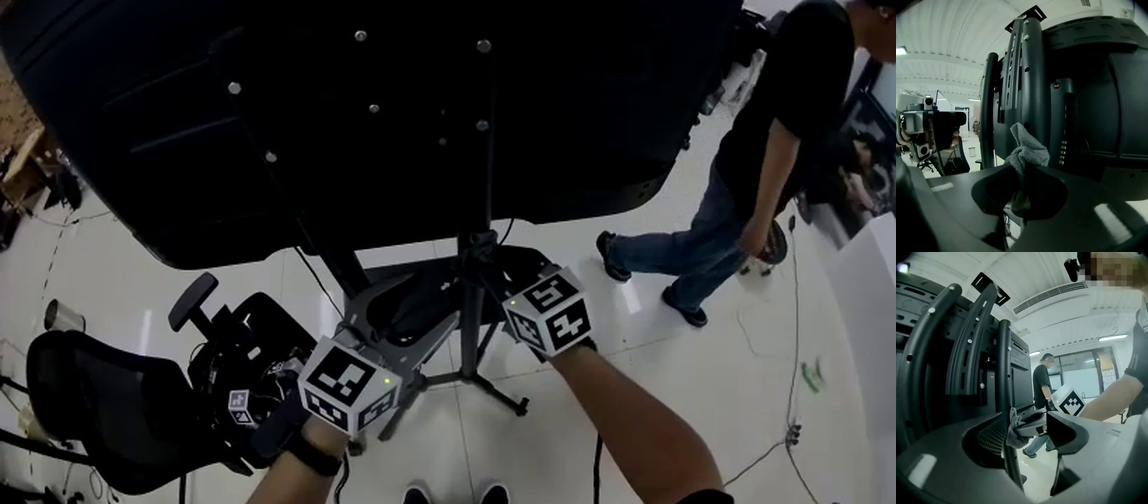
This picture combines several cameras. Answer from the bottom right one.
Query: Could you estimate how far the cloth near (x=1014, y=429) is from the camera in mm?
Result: 172 millimeters
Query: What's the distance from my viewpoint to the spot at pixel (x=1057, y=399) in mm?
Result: 157 millimeters
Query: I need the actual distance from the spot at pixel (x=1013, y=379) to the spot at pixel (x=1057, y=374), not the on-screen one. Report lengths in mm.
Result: 3374 millimeters
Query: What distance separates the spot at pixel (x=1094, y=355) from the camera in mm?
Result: 2399 millimeters
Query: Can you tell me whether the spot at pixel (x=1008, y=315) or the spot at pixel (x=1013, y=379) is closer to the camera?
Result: the spot at pixel (x=1013, y=379)
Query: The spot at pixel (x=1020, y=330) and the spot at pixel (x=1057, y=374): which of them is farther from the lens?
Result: the spot at pixel (x=1057, y=374)
